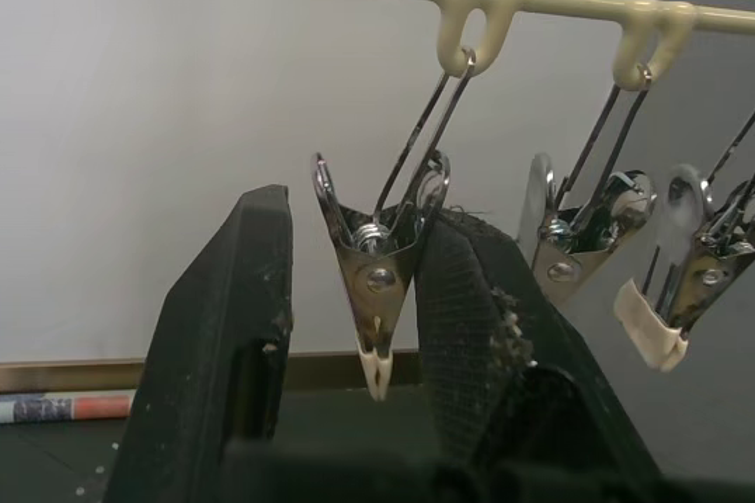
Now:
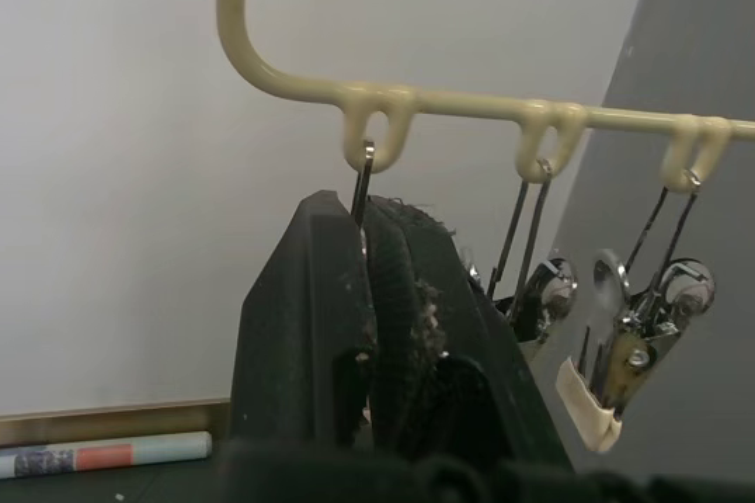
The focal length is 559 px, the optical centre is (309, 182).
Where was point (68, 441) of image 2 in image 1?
[66, 390]
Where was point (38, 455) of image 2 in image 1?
[37, 403]
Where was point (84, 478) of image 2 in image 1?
[81, 426]
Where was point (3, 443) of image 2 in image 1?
[3, 389]
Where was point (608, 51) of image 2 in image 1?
hidden
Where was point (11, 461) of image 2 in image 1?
[11, 407]
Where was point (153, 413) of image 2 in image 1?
hidden
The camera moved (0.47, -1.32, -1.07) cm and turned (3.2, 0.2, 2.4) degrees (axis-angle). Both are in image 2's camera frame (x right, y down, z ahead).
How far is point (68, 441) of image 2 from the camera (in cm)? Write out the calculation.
Same point in image 1: (66, 390)
Lens distortion: small
With the camera's turn undone = (66, 390) rotated by (-3.2, -0.2, -2.4) degrees = (68, 437)
Shift in y = 437 - 441 = -4 px, too small to triangulate
Estimated depth ≈ 95.1 cm
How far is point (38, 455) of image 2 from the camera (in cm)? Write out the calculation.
Same point in image 1: (37, 403)
Lens distortion: small
With the camera's turn undone = (37, 403) rotated by (-3.2, -0.2, -2.4) degrees = (38, 452)
Shift in y = 452 - 455 = -3 px, too small to triangulate
Estimated depth ≈ 92.0 cm
